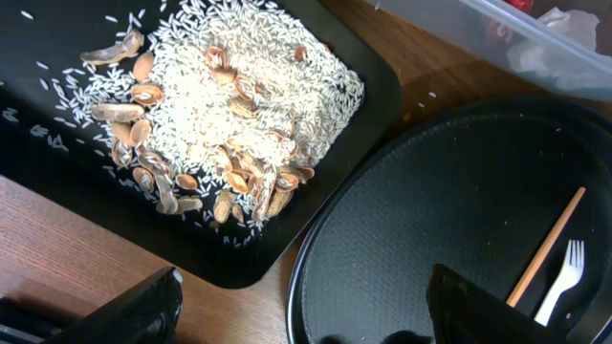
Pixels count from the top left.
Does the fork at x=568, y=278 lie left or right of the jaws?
right

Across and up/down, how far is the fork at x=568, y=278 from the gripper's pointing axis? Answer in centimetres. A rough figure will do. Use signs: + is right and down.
(28, 17)

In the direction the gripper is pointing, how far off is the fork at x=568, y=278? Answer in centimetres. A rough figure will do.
17

